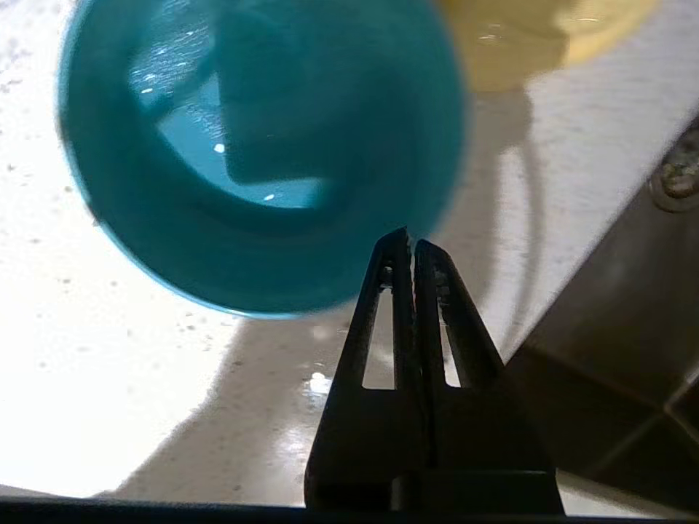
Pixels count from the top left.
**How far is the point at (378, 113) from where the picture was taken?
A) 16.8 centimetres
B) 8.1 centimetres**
A)

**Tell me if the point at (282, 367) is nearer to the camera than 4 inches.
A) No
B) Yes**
A)

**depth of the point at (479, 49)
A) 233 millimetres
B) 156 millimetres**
B)

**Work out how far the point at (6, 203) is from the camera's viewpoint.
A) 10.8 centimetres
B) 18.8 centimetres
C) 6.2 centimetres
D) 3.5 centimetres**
B)

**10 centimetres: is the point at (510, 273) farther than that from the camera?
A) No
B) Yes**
B)

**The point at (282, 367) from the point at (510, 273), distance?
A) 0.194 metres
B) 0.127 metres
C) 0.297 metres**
B)

